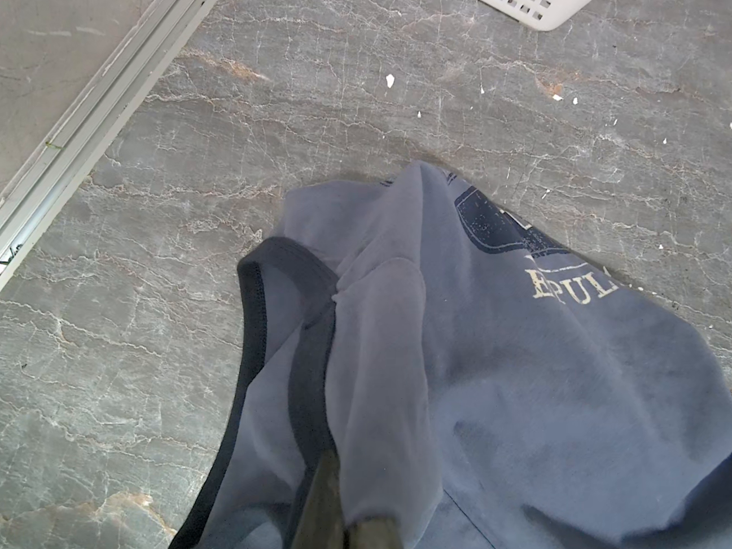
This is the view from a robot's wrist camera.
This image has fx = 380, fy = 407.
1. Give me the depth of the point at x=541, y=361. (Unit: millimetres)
213 millimetres
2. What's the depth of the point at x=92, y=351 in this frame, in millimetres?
236 millimetres
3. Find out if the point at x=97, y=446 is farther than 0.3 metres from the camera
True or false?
false
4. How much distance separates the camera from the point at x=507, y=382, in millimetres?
208 millimetres
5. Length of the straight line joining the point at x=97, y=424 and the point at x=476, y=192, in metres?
0.279 metres
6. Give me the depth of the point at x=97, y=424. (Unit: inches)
9.0 inches
